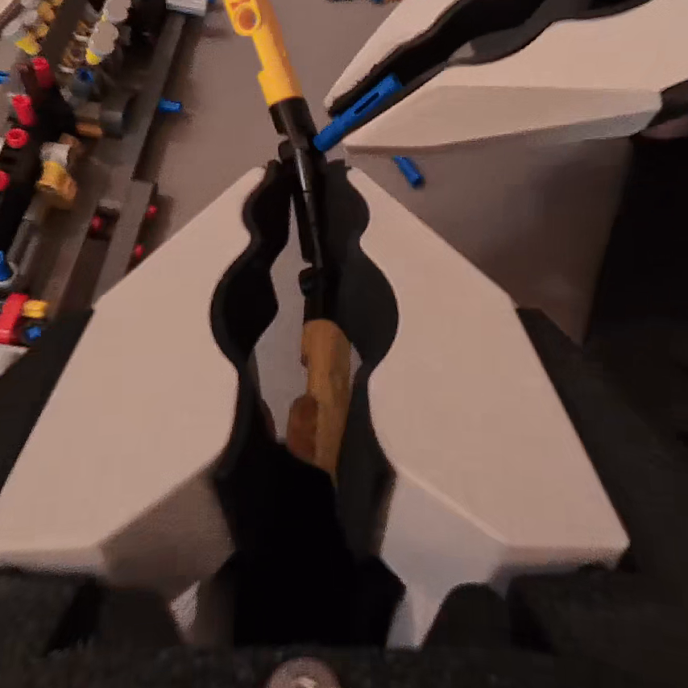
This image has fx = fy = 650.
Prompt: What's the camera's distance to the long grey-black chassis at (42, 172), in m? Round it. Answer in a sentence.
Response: Looking through the camera, the long grey-black chassis at (42, 172) is about 0.19 meters away.

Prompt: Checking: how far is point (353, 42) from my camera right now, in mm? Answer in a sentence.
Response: In camera coordinates, point (353, 42) has a depth of 263 millimeters.

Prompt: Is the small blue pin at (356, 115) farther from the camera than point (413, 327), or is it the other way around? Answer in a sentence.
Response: In terms of distance to the camera, between the small blue pin at (356, 115) and point (413, 327) the larger belongs to the small blue pin at (356, 115).

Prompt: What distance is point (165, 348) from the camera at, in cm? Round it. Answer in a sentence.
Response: From the lens, point (165, 348) is about 9 centimeters away.

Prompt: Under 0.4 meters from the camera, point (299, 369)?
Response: Yes.

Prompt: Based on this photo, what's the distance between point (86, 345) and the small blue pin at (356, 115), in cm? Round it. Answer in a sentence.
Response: Measured point to point, point (86, 345) and the small blue pin at (356, 115) are 8 centimeters apart.

